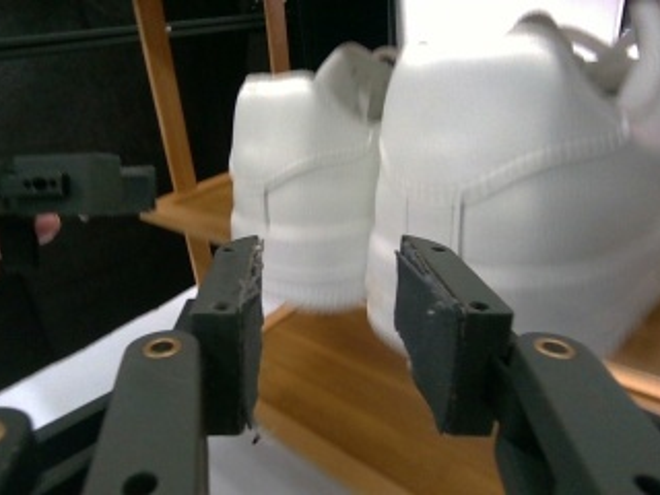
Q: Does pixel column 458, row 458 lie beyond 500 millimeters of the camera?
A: Nope
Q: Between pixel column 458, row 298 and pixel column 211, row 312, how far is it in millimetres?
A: 42 millimeters
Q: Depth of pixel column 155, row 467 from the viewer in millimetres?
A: 46 millimeters
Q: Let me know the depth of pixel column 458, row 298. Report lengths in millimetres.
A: 78 millimeters
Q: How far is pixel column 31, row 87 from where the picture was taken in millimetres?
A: 1037 millimeters
